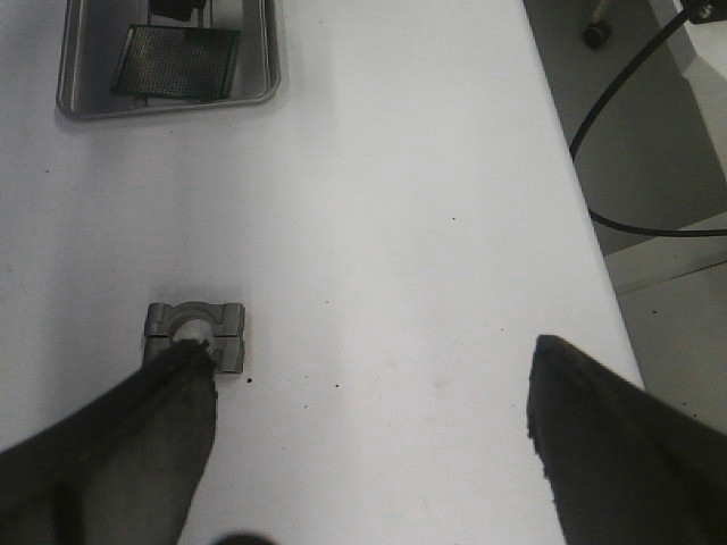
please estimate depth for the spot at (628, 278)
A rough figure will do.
Roughly 72 cm.
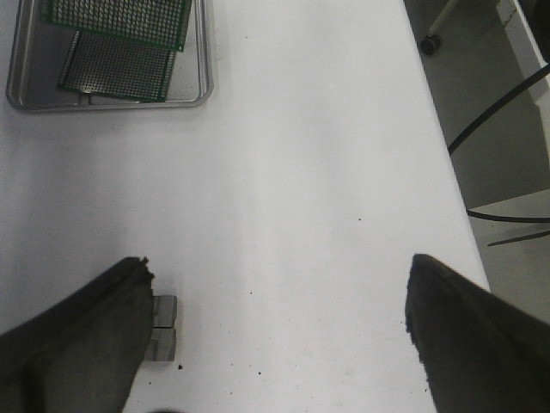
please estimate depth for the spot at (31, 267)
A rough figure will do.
Roughly 27 cm.
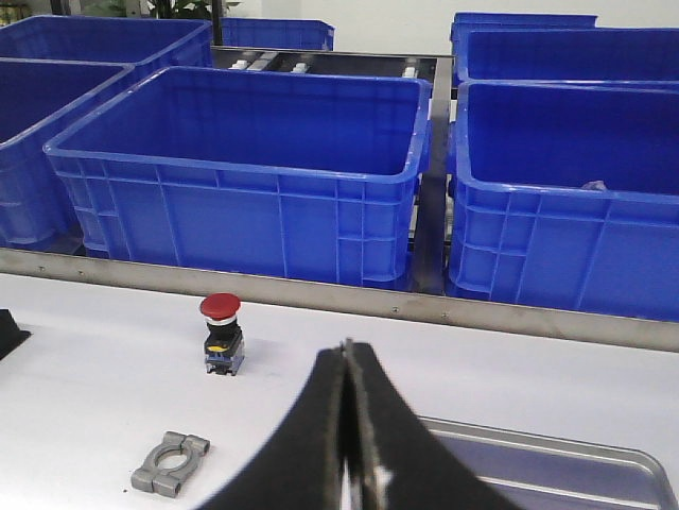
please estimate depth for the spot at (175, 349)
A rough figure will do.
Roughly 56 cm.
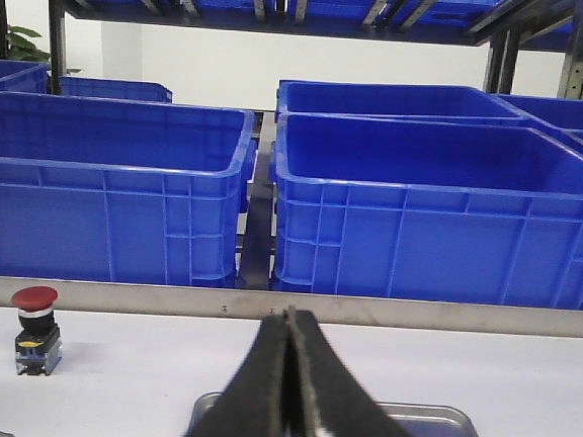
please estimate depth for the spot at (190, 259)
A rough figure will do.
Roughly 58 cm.
